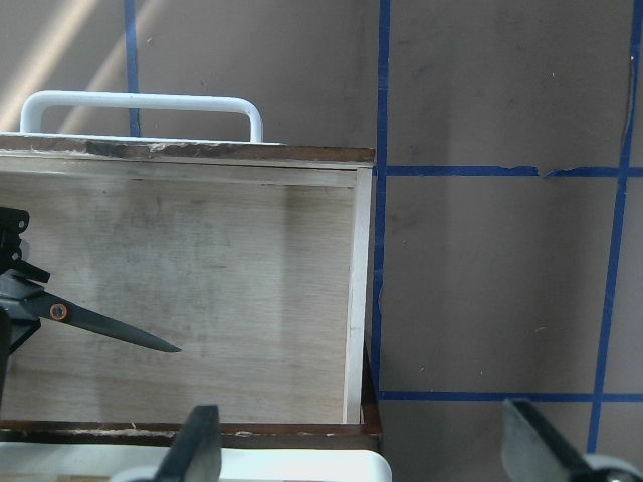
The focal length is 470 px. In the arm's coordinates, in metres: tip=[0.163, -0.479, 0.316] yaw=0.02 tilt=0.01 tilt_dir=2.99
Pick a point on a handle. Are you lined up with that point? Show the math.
Handle: at (45, 99)
Spot straight below the gripper: (346, 301)
Gap right in the image ≈ -0.200 m
Gap up in the image ≈ 0.144 m
Image right, in the arm's axes = (cos(yaw), sin(yaw)) = (cos(0.02), sin(0.02)) = (1.000, 0.020)
Image up, in the arm's axes = (-sin(yaw), cos(yaw)) = (-0.020, 1.000)
Move = gap right × image right + gap up × image up = -0.200 × (1.000, 0.020) + 0.144 × (-0.020, 1.000) = (-0.203, 0.140) m
Goal = tip + move = (0.163, -0.479) + (-0.203, 0.140) = (-0.040, -0.339) m
Length of the move = √((-0.203)² + 0.140²) = 0.247 m
Lined up (within 0.02 m)? 0.247 ≥ 0.02, so no
